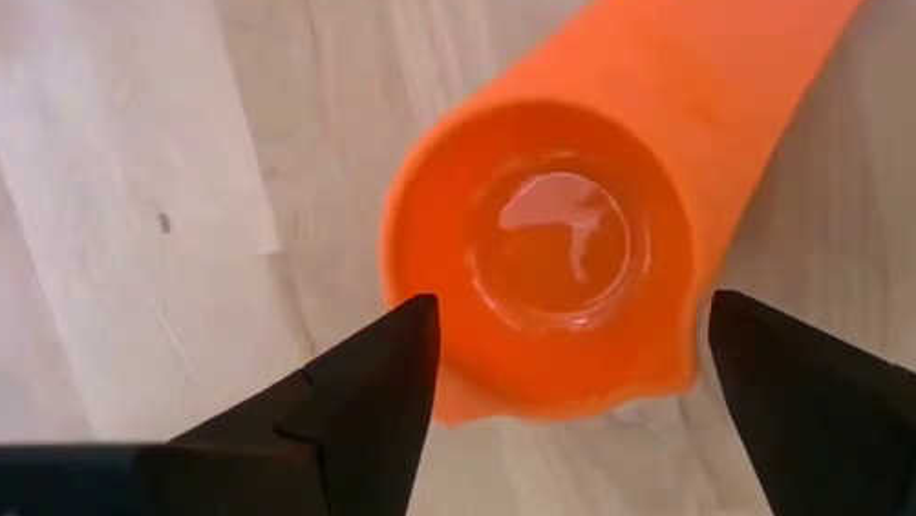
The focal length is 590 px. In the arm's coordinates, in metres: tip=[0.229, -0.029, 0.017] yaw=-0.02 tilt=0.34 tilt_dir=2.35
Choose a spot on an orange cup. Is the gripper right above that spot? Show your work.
Orange cup: at (549, 262)
Where the gripper would land: (594, 302)
Error right in the picture ≈ -0.010 m
Error up in the picture ≈ 0.009 m
Picture right, in the arm's axes = (cos(yaw), sin(yaw)) = (cos(-0.02), sin(-0.02)) = (1.000, -0.020)
Picture up, in the arm's axes = (-sin(yaw), cos(yaw)) = (0.020, 1.000)
Move = error right × picture right + error up × picture up = -0.010 × (1.000, -0.020) + 0.009 × (0.020, 1.000) = (-0.010, 0.009) m
Goal = tip + move = (0.229, -0.029) + (-0.010, 0.009) = (0.219, -0.020) m
Length of the move = √((-0.010)² + 0.009²) = 0.013 m
Lined up (within 0.02 m)? 0.013 < 0.02, so yes
